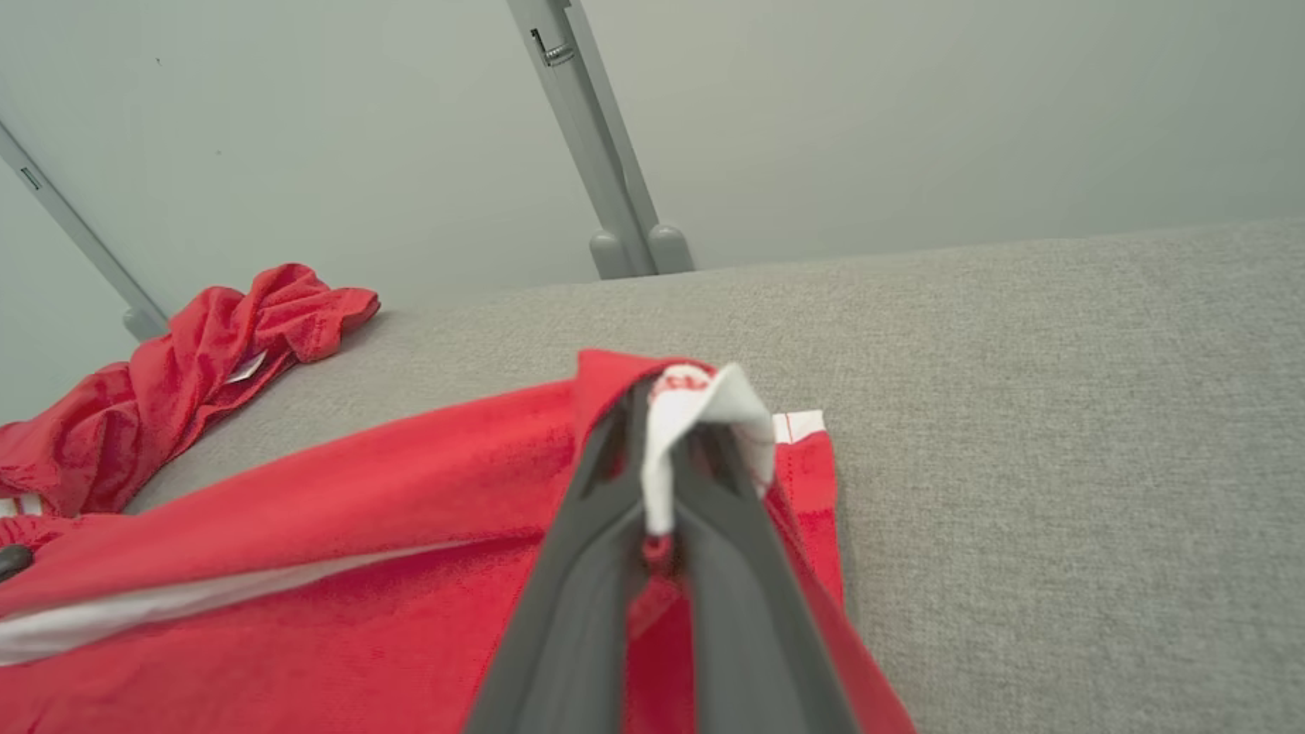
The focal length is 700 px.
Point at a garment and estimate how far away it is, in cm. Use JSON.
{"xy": [62, 465], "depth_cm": 31.1}
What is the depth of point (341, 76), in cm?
71.3
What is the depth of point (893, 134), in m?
0.551
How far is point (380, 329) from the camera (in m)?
0.450
